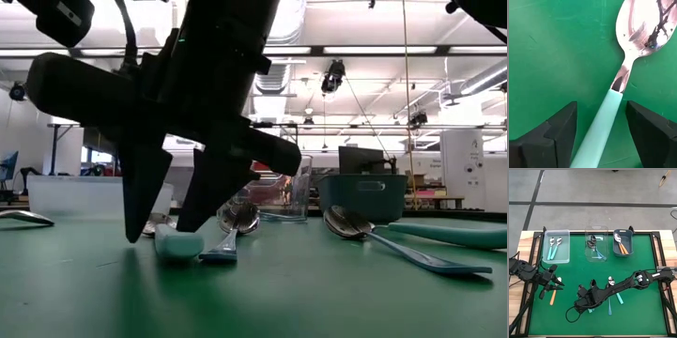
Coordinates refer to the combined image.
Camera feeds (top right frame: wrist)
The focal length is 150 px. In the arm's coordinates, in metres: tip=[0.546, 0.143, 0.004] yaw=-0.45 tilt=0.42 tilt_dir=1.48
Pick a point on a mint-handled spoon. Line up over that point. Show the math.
Mint-handled spoon: at (607, 112)
Spot straight below the gripper: (606, 109)
Offset right in the picture ≈ 0.001 m
Offset up in the picture ≈ 0.000 m
Picture right, in the arm's axes = (cos(yaw), sin(yaw)) = (cos(-0.45), sin(-0.45)) = (0.900, -0.435)
Picture up, in the arm's axes = (-sin(yaw), cos(yaw)) = (0.435, 0.900)
Move = offset right × picture right + offset up × picture up = 0.001 × (0.900, -0.435) + 0.000 × (0.435, 0.900) = (0.001, 0.000) m
Goal = tip + move = (0.546, 0.143) + (0.001, 0.000) = (0.547, 0.143) m
Distance to move = √(0.001² + 0.000²) = 0.001 m
Lined up to begin with (within 0.02 m)? 0.001 < 0.02, so yes
